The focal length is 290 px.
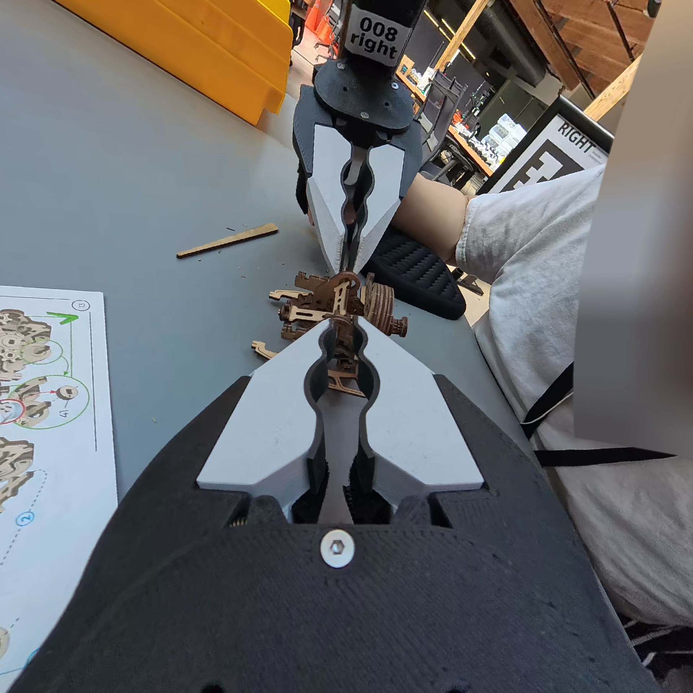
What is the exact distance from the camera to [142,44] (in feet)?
0.965

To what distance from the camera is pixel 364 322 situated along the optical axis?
0.418 feet

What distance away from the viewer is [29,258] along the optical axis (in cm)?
13.9

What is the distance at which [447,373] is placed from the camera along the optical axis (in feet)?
0.975

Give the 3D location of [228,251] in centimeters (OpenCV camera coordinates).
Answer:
(-8.8, -7.1, 21.6)

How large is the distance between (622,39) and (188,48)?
7.046 metres

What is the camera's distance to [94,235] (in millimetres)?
164

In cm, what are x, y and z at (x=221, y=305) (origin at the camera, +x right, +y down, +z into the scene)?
(-8.0, -2.6, 18.7)

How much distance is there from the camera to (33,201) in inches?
6.09

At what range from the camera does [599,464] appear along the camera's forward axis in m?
0.257

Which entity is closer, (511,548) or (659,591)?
(511,548)

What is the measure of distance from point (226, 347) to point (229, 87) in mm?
337

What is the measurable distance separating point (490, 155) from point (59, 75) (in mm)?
3183

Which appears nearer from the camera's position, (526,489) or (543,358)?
(526,489)

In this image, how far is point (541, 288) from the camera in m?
0.314

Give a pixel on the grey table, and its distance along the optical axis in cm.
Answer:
(149, 188), 20.7 cm

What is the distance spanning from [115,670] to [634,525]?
1.138 feet

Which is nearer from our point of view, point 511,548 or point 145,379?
point 511,548
